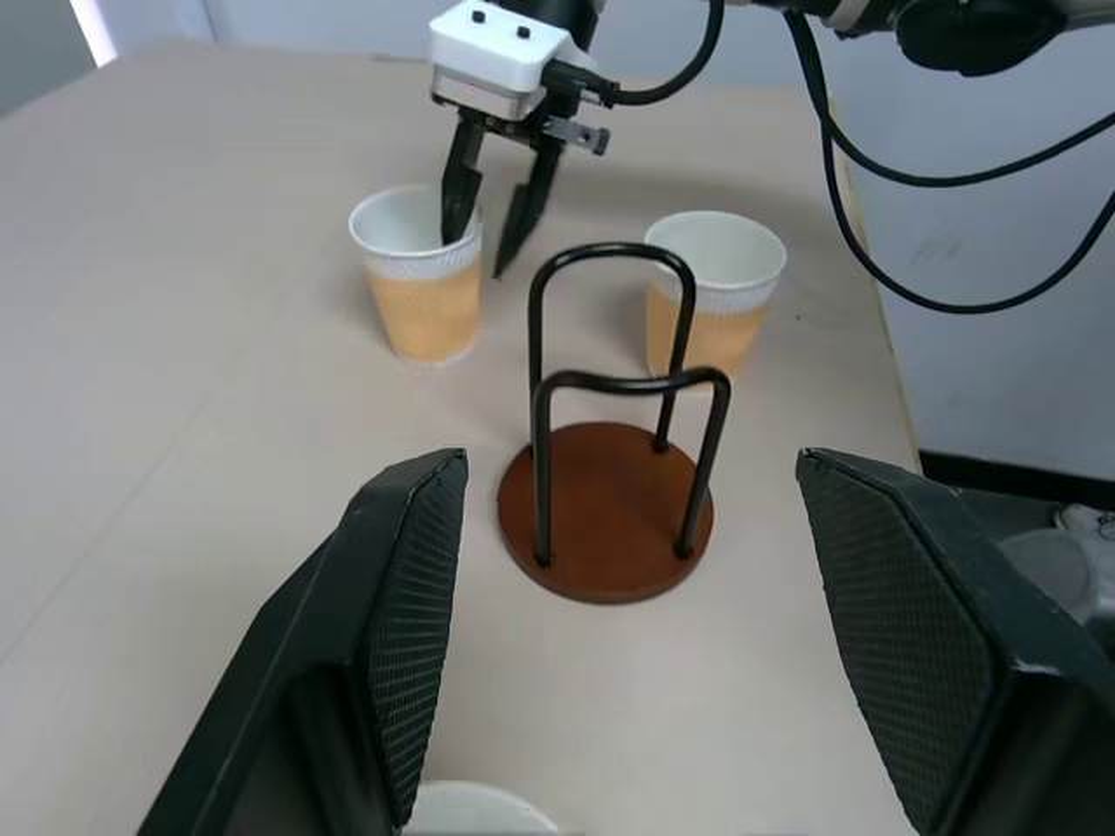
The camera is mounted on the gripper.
From the camera's view, to reach the holder at <617, 483>, which way must the cup at <424, 279> travel horizontally?
right
Against the cup at <424, 279>, is the holder at <617, 483> down or up in the picture?
down
At a 3 cm opening, is the cup at <424, 279> too wide for the gripper fingers? (yes/no)
yes
